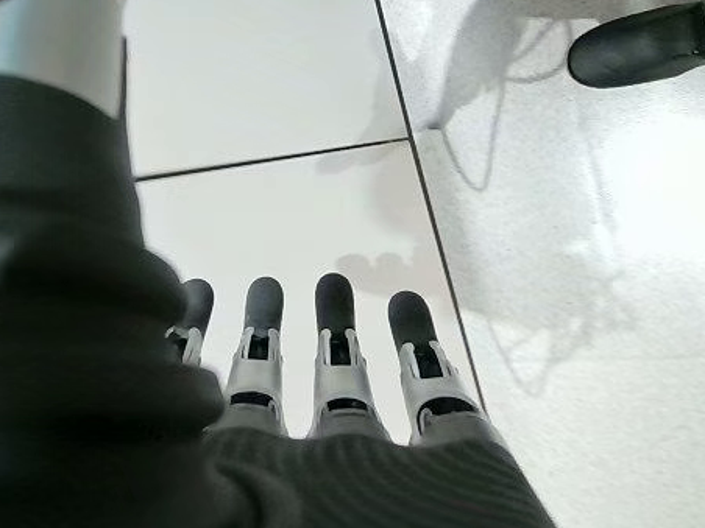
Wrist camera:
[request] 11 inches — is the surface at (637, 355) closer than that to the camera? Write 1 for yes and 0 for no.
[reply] 0
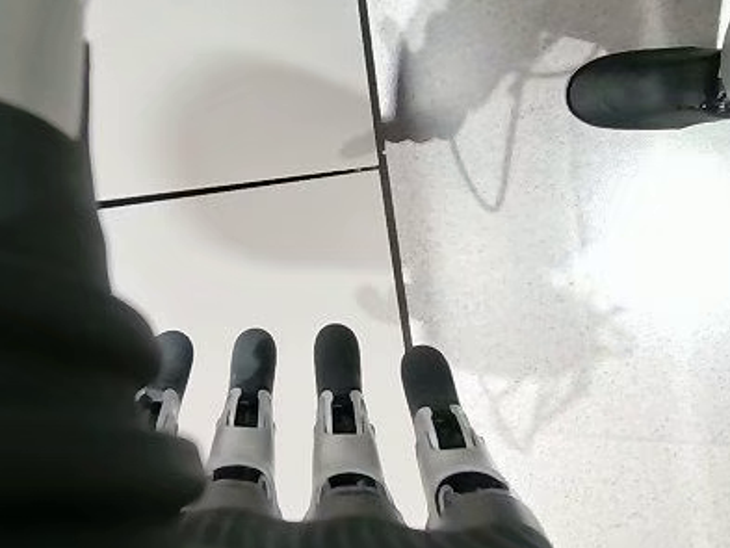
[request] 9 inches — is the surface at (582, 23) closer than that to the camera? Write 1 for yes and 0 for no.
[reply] 0
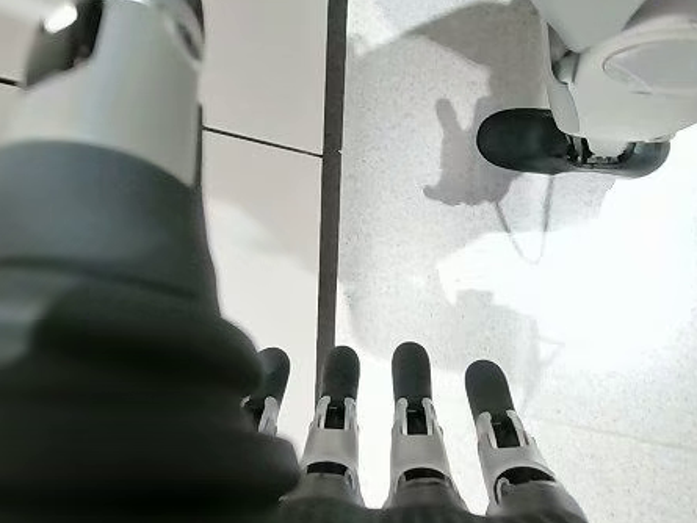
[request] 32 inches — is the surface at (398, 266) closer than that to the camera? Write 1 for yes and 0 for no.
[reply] 1
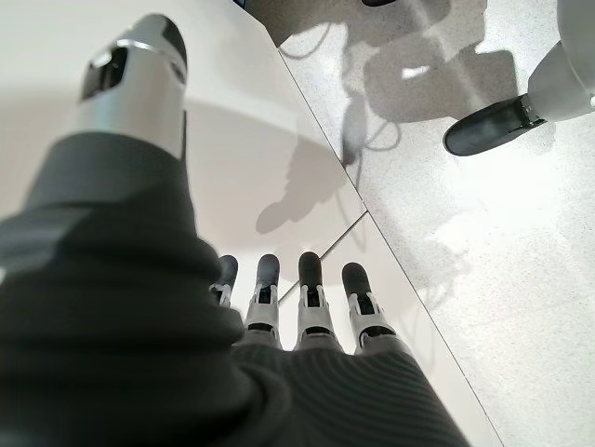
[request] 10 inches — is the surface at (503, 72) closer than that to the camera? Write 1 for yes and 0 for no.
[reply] 0
